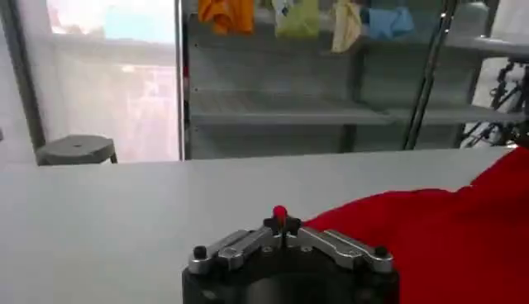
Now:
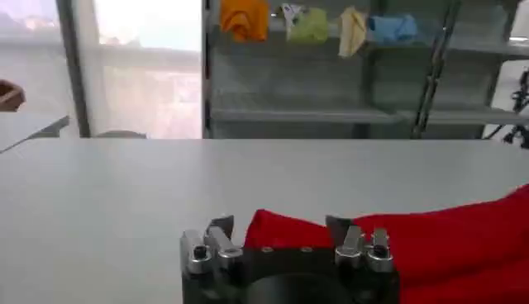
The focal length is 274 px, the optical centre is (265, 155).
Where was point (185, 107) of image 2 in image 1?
[159, 107]
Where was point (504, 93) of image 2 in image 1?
[484, 90]
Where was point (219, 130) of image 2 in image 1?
[199, 133]
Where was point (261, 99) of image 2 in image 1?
[245, 98]
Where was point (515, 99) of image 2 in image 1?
[493, 96]
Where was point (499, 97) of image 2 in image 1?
[479, 95]
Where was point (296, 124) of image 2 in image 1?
[282, 124]
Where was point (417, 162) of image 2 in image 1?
[448, 183]
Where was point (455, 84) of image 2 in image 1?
[440, 81]
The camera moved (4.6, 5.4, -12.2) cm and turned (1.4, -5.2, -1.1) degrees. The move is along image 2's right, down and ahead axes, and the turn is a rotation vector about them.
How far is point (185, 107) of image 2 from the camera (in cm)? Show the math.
Match in image 1: (159, 107)
Lens distortion: small
With the camera's turn undone = (159, 107) rotated by (-1.4, 5.2, 1.1) degrees = (188, 113)
Shift in y = 113 - 107 = 6 px, too small to triangulate
Depth ≈ 162.2 cm
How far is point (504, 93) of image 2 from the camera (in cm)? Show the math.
Match in image 1: (484, 90)
Lens distortion: small
With the camera's turn undone = (484, 90) rotated by (-1.4, 5.2, 1.1) degrees = (528, 97)
Shift in x = 528 - 504 = 24 px
Pixels from centre = 528 - 265 = 263 px
Depth = (focal length * move right - pixels from centre * move ahead) / shift = (274 * 4.6 - 263 * (-12.2)) / 24 = (1260.4 - (-3208.6)) / 24 = 4469 / 24 = 186.2 cm
